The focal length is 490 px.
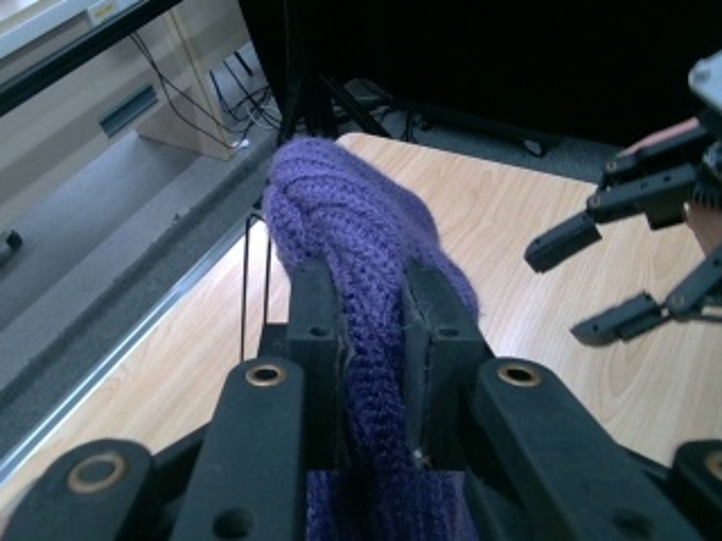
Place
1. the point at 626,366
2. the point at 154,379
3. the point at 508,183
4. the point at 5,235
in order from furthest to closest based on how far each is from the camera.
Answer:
the point at 5,235
the point at 508,183
the point at 154,379
the point at 626,366

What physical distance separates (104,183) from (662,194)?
195.6 cm

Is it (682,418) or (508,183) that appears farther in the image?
(508,183)

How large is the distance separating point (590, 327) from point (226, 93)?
2137 mm

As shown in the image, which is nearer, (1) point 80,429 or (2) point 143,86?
(1) point 80,429

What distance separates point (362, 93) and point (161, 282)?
1011 mm

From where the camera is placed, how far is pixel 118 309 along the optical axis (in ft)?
4.552

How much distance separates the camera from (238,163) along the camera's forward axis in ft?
5.792

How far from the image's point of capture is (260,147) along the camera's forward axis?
1.808m

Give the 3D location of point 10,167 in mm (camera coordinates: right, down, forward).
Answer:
(-914, -269, 1187)

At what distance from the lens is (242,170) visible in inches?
68.29

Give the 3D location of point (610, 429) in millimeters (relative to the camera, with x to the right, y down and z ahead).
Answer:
(209, 135, 433)

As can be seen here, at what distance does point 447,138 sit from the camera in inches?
67.78

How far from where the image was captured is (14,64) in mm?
1097

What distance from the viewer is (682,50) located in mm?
1213

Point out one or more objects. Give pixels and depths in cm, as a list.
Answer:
- knit (366, 280): 9.8 cm

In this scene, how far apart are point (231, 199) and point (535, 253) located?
4.833ft

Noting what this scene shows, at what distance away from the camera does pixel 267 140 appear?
1831mm
